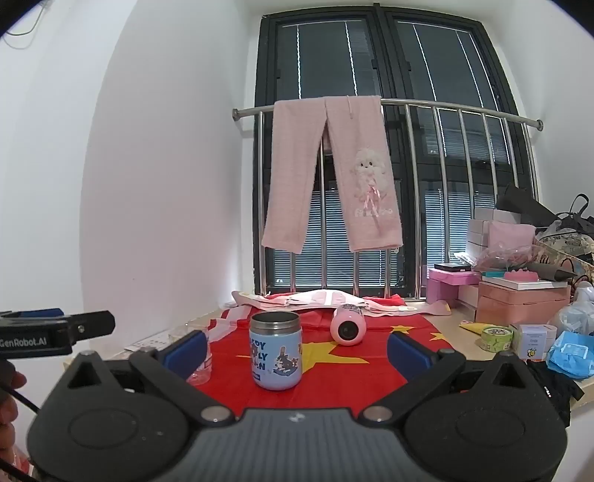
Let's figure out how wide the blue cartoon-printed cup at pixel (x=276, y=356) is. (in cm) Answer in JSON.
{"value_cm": 7.9}
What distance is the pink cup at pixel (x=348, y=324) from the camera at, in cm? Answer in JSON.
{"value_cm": 59.6}
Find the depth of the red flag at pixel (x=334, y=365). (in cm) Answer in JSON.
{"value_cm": 49.8}
